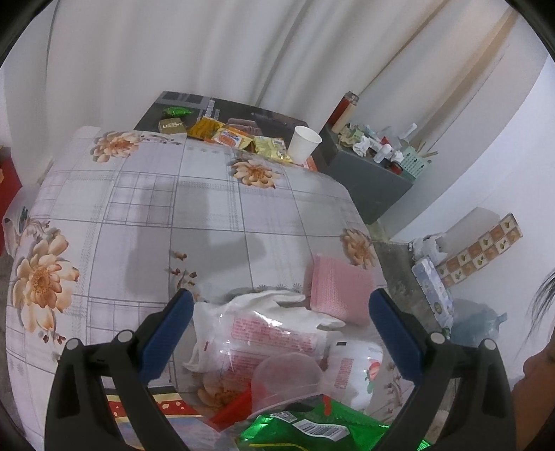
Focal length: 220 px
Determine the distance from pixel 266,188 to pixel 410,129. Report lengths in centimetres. 96.5
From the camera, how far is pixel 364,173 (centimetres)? 90.5
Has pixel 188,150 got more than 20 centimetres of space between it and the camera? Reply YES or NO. YES
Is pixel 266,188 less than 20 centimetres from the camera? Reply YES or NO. NO
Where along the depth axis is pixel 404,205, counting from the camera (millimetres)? 1172
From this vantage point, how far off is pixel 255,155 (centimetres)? 44.1
